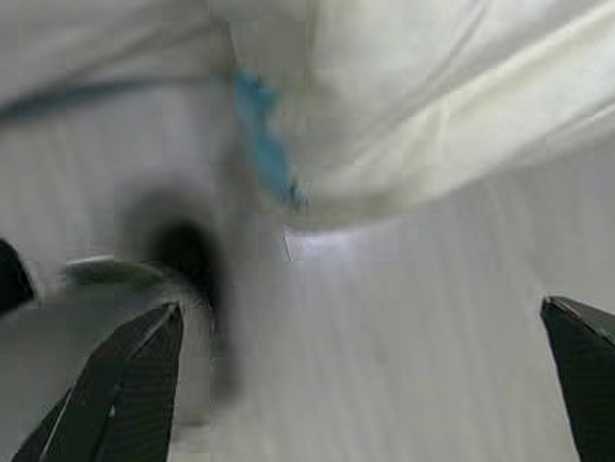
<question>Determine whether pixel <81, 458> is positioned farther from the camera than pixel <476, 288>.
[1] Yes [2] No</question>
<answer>2</answer>
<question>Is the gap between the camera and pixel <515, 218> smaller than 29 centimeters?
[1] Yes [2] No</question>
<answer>2</answer>
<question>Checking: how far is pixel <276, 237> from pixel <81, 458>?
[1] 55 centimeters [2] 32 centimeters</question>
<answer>1</answer>
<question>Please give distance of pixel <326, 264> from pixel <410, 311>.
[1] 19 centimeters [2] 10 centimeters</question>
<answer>2</answer>
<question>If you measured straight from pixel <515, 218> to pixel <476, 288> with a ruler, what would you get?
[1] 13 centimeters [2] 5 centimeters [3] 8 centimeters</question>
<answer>3</answer>
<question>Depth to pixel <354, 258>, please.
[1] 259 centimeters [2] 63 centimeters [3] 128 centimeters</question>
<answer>2</answer>
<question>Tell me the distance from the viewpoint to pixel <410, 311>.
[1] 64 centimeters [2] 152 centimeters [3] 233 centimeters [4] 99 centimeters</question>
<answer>1</answer>
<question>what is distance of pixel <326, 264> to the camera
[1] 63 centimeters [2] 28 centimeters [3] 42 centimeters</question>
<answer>1</answer>
